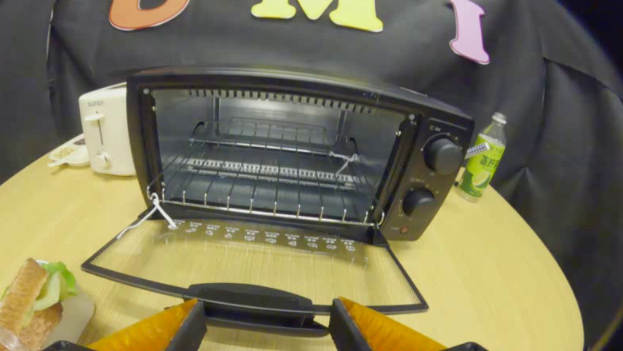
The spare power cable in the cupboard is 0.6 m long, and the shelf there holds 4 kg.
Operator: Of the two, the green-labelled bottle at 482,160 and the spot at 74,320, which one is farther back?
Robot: green-labelled bottle
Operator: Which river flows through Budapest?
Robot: The Danube
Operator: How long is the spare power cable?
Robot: 0.6 m
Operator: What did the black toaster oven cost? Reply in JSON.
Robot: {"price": null, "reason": "The photo can't show what it cost."}
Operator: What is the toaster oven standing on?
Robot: It is standing on a pale, wood-coloured table.
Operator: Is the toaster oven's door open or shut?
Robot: The toaster oven's door is open.
